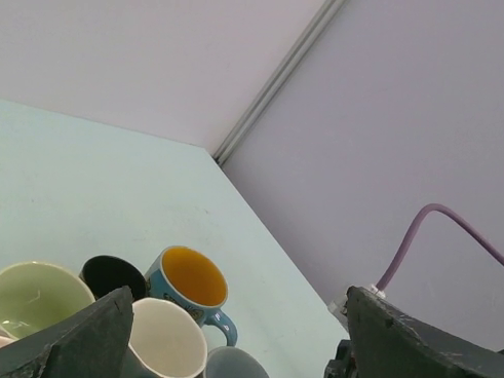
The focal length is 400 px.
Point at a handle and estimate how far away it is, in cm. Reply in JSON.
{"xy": [218, 319], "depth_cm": 42.1}
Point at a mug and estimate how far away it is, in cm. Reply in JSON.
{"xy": [31, 296], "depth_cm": 35.7}
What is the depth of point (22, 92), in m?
0.658
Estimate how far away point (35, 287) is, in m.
0.353
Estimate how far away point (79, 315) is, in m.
0.114
